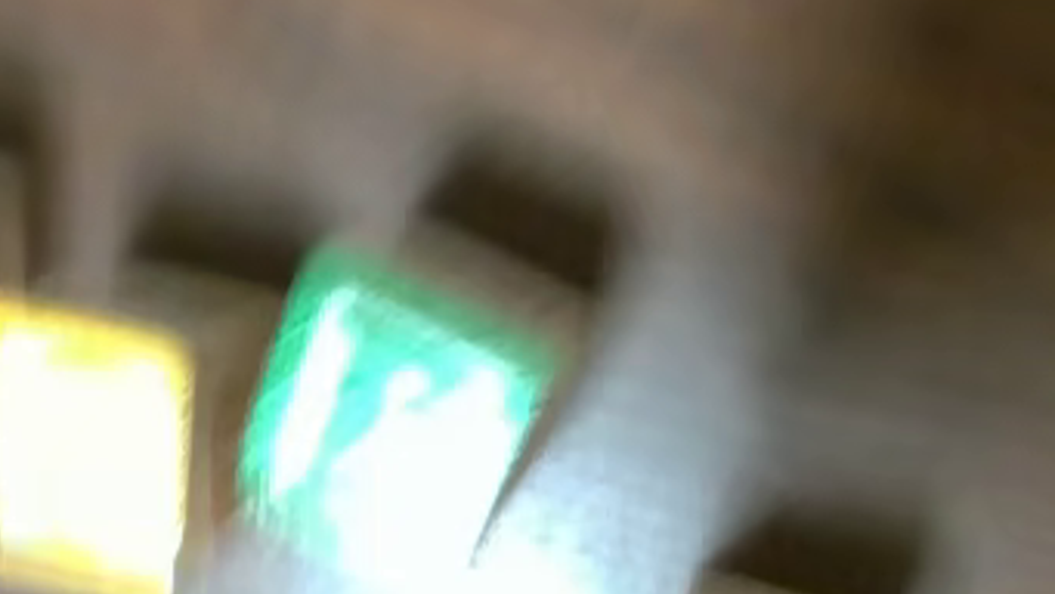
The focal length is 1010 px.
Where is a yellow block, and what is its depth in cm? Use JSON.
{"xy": [69, 375], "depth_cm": 11.9}
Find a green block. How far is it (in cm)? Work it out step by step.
Location: (400, 397)
Edge pixels: (266, 374), (504, 478)
Size in the image = sqrt((504 - 266)**2 + (478 - 374)**2) = 260 px
Real size ~ 3.0 cm
Distance from the camera = focal length * real size / size in the image = 1010 * 3.0 / 260 = 11.7 cm
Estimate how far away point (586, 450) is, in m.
0.143
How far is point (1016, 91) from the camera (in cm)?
12.0
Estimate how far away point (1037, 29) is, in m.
0.118
